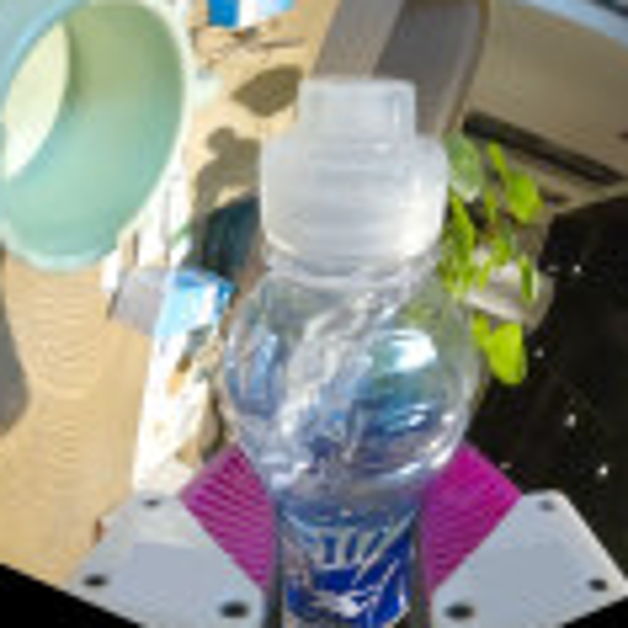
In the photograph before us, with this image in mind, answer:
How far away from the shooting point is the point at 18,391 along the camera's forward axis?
24.3cm

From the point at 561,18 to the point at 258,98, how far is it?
1.58m

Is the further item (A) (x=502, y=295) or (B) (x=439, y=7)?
(A) (x=502, y=295)

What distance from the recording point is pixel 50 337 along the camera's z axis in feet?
0.85

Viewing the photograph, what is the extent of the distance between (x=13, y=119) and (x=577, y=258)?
5.48 metres

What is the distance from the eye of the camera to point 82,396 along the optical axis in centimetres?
31.7

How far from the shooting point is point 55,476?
311 millimetres

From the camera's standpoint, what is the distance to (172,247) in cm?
34.4

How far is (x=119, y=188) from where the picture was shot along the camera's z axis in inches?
6.82

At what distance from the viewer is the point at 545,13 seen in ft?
4.15

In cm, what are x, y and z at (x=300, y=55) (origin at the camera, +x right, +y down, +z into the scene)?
(-1.7, -24.6, 40.0)

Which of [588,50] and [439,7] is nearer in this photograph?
[439,7]

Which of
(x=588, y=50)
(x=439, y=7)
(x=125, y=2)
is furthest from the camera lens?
(x=588, y=50)

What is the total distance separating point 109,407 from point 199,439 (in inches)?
11.15

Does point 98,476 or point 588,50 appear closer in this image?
point 98,476

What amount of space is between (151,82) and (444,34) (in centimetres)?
133.4

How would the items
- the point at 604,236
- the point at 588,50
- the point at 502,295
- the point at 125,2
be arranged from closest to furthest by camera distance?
1. the point at 125,2
2. the point at 588,50
3. the point at 604,236
4. the point at 502,295

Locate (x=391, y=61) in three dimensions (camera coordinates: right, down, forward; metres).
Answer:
(0.219, -0.737, 1.208)

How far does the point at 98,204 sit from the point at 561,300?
554.2 centimetres

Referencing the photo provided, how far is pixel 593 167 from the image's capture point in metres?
3.37

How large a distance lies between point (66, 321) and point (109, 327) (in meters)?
0.05

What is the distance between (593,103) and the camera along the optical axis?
193.7 centimetres

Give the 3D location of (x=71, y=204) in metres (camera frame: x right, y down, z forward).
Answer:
(-0.097, -0.040, 0.164)
